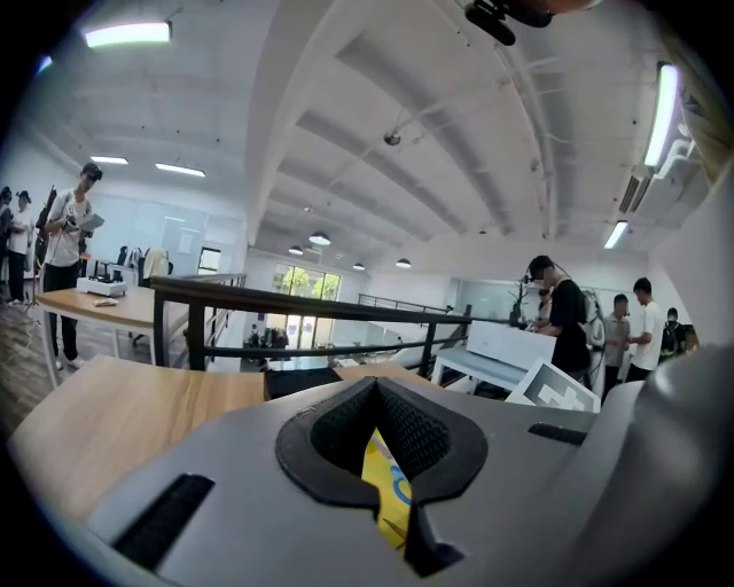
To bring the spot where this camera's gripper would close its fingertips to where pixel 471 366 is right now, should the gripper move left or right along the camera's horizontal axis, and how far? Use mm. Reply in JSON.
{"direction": "right", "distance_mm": 618}

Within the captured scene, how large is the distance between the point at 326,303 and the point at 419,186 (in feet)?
12.868

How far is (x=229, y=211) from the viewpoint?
358.6cm

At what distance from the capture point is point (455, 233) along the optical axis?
521.1cm

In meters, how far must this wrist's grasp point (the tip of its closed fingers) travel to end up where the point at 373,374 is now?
0.633

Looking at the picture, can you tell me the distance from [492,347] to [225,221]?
6.147 m

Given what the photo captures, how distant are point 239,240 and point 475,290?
7663mm

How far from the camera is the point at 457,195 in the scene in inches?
137.11

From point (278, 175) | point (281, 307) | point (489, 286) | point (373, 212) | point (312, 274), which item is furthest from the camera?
point (312, 274)

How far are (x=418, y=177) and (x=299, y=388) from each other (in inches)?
161.20

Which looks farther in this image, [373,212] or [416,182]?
[373,212]

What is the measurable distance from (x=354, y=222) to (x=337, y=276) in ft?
7.492

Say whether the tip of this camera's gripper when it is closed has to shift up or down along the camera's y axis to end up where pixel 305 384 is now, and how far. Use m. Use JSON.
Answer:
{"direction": "down", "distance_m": 0.175}

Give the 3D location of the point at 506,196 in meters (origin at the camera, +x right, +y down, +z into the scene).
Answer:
(2.864, -2.034, 2.850)

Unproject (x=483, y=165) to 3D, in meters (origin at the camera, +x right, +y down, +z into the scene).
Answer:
(1.954, -2.211, 2.308)

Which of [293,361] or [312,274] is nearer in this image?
[293,361]

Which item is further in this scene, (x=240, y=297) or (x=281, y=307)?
(x=281, y=307)

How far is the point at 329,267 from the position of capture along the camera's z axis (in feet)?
21.576

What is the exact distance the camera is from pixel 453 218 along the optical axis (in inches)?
179.37

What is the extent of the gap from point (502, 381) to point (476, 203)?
165.64 inches

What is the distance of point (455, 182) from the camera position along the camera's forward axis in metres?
3.064

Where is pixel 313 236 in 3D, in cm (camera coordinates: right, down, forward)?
(-131.3, -127.7, 376.7)

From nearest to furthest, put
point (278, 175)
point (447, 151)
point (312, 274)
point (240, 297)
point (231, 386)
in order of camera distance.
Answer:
point (231, 386), point (240, 297), point (447, 151), point (278, 175), point (312, 274)

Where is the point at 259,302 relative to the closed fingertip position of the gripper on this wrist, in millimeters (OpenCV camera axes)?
(-400, -19, 442)

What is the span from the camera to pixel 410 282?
20.764ft

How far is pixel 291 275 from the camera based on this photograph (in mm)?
6184

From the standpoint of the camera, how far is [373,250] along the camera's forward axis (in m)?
7.182
